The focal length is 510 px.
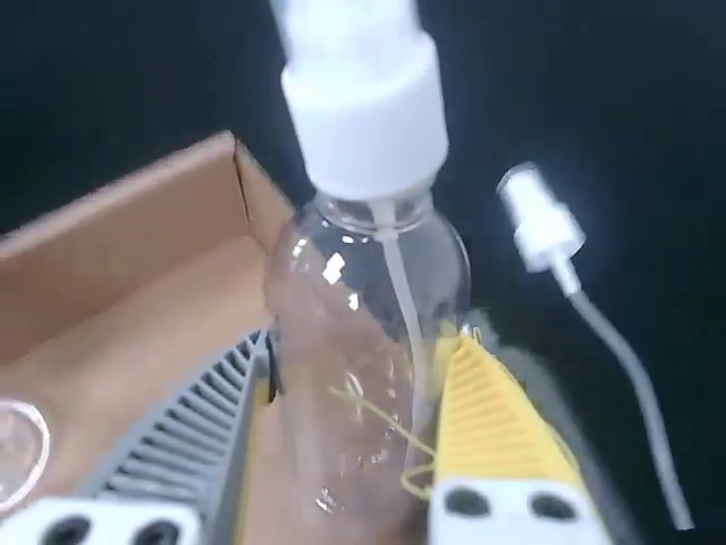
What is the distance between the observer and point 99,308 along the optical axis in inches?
8.33

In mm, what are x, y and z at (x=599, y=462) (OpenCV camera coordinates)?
(94, 74, 195)

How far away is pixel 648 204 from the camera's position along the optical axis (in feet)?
0.848

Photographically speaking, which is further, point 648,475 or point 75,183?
point 75,183

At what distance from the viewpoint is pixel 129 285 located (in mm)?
215

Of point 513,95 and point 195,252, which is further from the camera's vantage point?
point 513,95

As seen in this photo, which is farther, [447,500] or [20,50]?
[20,50]

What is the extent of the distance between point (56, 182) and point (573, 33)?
1.024 ft

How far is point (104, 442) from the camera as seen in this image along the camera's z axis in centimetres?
18.8

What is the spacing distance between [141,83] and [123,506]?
26.3 cm

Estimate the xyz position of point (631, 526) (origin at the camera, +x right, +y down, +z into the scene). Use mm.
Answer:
(101, 93, 184)

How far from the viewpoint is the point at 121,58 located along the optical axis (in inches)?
11.51

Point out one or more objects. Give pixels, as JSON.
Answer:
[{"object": "capped bottle", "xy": [369, 284]}]

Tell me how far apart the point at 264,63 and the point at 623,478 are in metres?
0.267

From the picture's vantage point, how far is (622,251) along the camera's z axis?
0.799 feet

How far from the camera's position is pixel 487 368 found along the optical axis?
4.23 inches

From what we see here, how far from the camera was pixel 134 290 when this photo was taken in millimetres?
217

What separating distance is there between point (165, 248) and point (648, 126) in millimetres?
263
